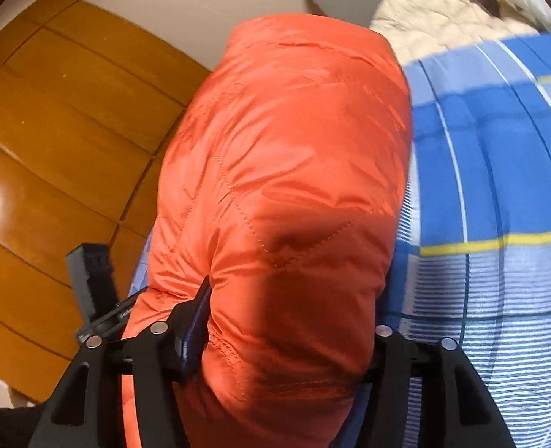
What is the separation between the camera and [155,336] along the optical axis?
6.9cm

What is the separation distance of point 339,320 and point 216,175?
0.240 ft

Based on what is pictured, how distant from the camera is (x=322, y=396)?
6.4cm

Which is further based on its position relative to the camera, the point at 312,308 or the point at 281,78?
the point at 281,78

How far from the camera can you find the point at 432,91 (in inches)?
7.74

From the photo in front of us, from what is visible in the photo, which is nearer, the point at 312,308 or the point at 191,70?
the point at 312,308

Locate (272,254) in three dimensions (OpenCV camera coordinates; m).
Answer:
(-0.001, 0.010, 0.074)

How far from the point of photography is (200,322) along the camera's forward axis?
0.081 metres

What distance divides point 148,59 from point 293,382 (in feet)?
5.357

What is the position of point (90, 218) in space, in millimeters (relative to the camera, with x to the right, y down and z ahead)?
(-848, -31, 833)

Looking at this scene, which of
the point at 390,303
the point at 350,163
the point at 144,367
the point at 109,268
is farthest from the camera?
the point at 109,268

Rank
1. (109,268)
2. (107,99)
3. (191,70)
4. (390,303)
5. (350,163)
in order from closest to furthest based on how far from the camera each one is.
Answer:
(350,163) < (390,303) < (109,268) < (107,99) < (191,70)

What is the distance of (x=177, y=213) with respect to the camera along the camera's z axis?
0.372 feet

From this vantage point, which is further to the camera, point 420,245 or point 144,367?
point 420,245

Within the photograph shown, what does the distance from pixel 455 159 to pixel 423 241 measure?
8.3cm

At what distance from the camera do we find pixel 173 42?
3.626 feet

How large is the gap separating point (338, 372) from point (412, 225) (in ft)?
0.490

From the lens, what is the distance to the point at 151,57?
1036mm

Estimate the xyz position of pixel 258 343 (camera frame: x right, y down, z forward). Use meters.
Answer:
(-0.005, 0.038, 0.067)

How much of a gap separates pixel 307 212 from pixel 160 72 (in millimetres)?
1535

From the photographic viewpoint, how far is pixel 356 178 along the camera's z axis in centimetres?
7.6

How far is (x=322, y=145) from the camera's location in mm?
79

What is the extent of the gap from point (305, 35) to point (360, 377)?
0.532ft
